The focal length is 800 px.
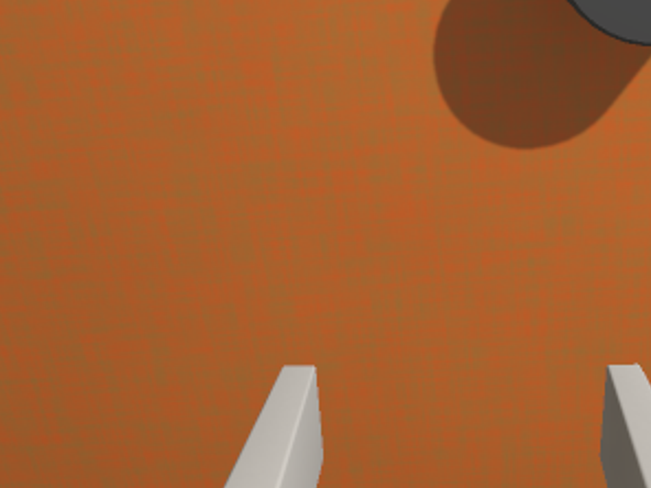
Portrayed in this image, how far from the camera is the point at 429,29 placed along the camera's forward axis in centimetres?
15.3

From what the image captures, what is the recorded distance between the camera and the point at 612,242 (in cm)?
16.5

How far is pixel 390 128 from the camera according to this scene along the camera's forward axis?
162mm

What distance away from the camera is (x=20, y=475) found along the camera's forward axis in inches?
8.45

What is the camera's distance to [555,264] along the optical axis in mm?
169

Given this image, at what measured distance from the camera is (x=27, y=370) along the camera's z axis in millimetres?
201

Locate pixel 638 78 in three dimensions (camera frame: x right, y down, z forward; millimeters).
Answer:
(61, -33, 150)

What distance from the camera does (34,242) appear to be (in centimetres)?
18.6

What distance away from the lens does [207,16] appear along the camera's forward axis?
0.159 meters

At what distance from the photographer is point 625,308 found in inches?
6.72
